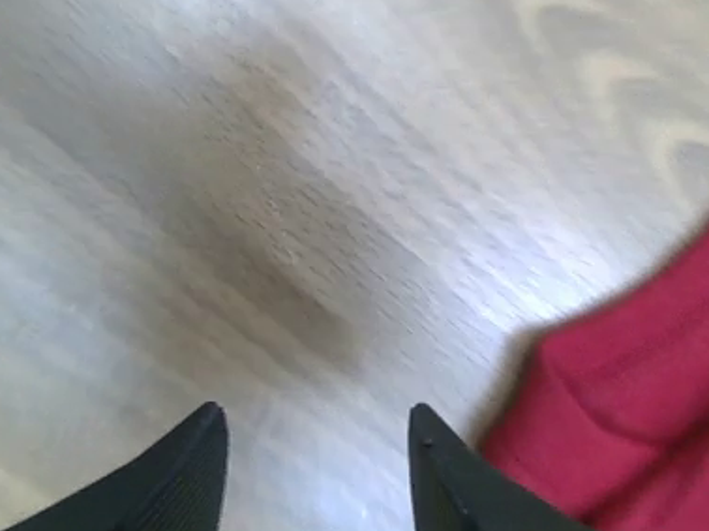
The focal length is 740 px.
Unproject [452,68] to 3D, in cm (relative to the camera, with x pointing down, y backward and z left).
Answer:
(-4.1, -15.9, -2.1)

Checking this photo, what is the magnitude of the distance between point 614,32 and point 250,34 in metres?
0.078

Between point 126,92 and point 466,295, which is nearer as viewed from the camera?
point 126,92

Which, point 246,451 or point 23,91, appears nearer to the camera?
point 23,91

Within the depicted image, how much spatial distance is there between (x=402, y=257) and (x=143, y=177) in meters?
0.058

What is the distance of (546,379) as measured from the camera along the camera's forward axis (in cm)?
17.5

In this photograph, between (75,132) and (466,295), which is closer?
(75,132)

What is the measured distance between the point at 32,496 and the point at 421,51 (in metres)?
0.132

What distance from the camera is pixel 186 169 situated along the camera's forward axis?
0.508 feet

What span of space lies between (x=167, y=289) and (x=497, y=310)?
0.248ft

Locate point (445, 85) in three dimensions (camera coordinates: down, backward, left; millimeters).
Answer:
(-38, -160, -19)

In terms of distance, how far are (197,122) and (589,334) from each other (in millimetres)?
102

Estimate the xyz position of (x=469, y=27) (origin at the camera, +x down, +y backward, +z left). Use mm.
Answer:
(-49, -158, -24)

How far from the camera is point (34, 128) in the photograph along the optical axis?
149 millimetres

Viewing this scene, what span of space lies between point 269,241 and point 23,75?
0.192 ft

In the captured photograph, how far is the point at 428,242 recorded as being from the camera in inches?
6.55

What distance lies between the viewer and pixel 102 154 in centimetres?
15.2

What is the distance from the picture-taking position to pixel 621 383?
7.01 inches

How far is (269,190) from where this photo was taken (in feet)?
0.520

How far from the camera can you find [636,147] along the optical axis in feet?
0.555

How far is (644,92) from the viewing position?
16.7 cm
